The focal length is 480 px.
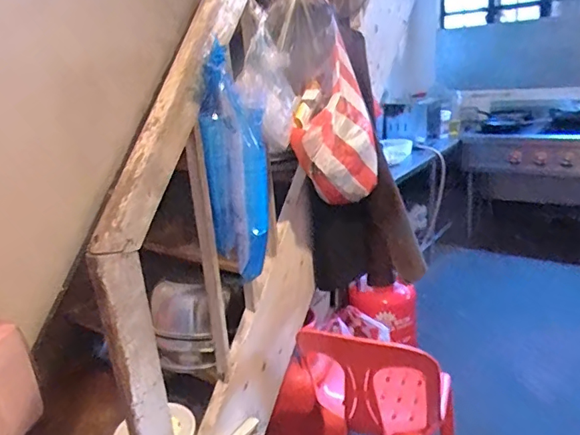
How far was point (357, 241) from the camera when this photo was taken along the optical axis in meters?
1.41

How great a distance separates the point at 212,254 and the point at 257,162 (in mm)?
263

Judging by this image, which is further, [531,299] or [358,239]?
[531,299]

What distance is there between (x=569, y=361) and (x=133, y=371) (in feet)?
6.52

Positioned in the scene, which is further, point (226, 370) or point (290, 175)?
point (290, 175)

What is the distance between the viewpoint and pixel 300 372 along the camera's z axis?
62.54 inches

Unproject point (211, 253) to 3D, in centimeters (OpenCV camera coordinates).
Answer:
(-18.5, 8.4, 112.6)

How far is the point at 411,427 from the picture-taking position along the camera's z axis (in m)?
1.36

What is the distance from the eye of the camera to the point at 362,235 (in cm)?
139.8

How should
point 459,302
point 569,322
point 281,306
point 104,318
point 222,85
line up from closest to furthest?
point 104,318 < point 222,85 < point 281,306 < point 569,322 < point 459,302

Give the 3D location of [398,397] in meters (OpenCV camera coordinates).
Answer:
(0.325, 0.542, 1.477)

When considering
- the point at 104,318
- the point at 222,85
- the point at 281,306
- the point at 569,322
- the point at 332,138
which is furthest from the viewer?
the point at 569,322

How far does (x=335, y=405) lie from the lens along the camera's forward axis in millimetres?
1506

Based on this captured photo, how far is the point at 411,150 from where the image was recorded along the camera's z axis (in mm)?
2806

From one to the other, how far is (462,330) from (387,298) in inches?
31.86

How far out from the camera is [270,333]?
50.39 inches

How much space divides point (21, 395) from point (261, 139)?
92.7cm

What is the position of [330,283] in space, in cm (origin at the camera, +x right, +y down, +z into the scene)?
(11.9, 19.7, 145.0)

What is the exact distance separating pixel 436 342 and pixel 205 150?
2.04 meters

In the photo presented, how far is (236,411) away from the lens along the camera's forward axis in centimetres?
123.3

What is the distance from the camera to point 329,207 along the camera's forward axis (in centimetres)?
136.2

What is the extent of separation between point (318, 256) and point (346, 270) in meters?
0.09
